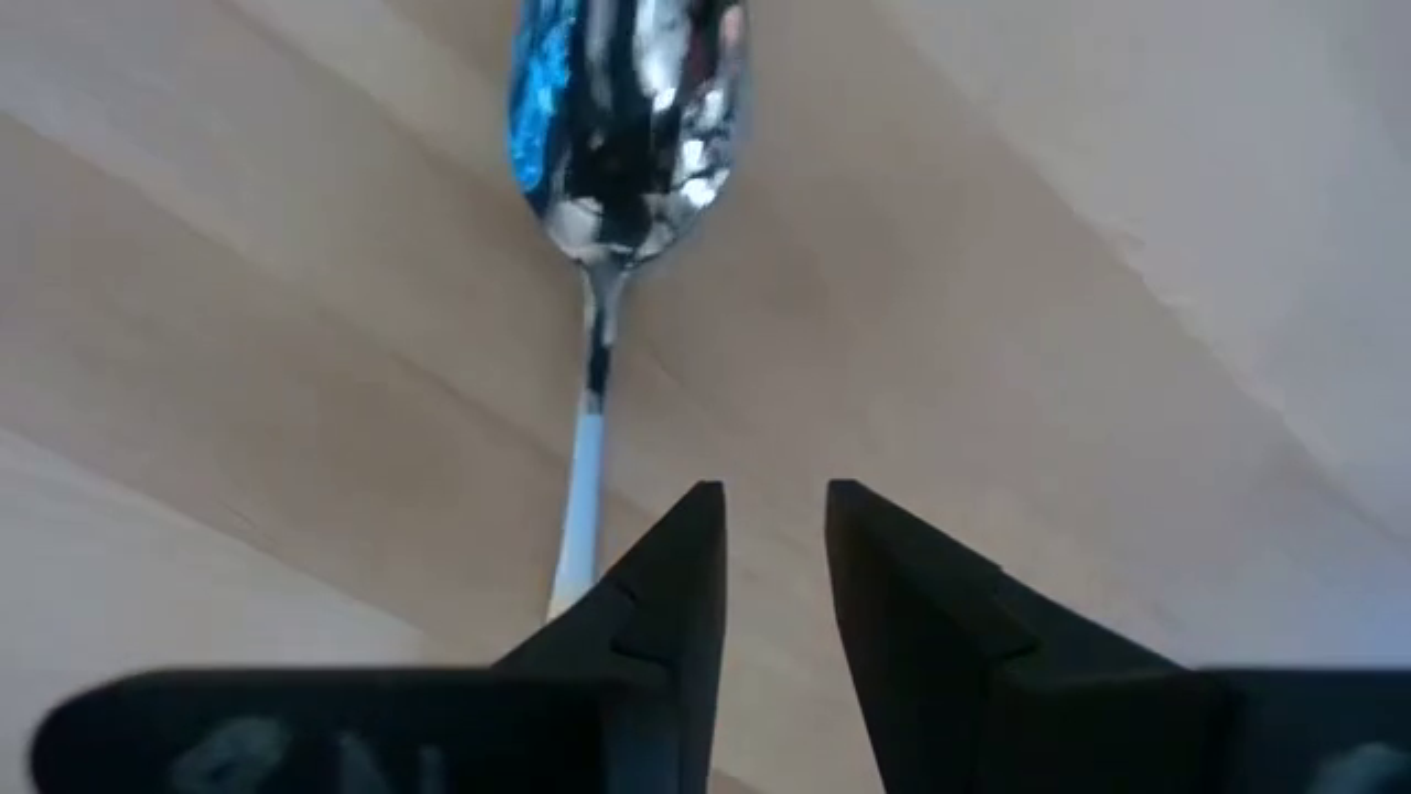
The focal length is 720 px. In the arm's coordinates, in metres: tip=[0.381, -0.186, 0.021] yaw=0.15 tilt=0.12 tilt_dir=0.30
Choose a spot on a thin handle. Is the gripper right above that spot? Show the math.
Thin handle: at (589, 431)
Going straight down, the gripper lands at: (741, 429)
Gap right in the picture ≈ -0.029 m
Gap up in the picture ≈ 0.001 m
Picture right, in the arm's axes = (cos(yaw), sin(yaw)) = (cos(0.15), sin(0.15)) = (0.989, 0.149)
Picture up, in the arm's axes = (-sin(yaw), cos(yaw)) = (-0.149, 0.989)
Move = gap right · picture right + gap up · picture up = -0.029 · (0.989, 0.149) + 0.001 · (-0.149, 0.989) = (-0.029, -0.003) m
New position = tip + move = (0.381, -0.186) + (-0.029, -0.003) = (0.352, -0.189) m
Length of the move = √((-0.029)² + (-0.003)²) = 0.029 m
Lined up (within 0.02 m)? 0.029 ≥ 0.02, so no
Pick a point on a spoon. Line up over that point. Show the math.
Spoon: at (629, 65)
Going straight down, the gripper lands at: (741, 429)
Gap right in the picture ≈ -0.021 m
Gap up in the picture ≈ 0.065 m
Picture right, in the arm's axes = (cos(yaw), sin(yaw)) = (cos(0.15), sin(0.15)) = (0.989, 0.149)
Picture up, in the arm's axes = (-sin(yaw), cos(yaw)) = (-0.149, 0.989)
Move = gap right · picture right + gap up · picture up = -0.021 · (0.989, 0.149) + 0.065 · (-0.149, 0.989) = (-0.030, 0.061) m
New position = tip + move = (0.381, -0.186) + (-0.030, 0.061) = (0.351, -0.125) m
Length of the move = √((-0.030)² + 0.061²) = 0.068 m
Lined up before moving (within 0.02 m)? 0.068 ≥ 0.02, so no
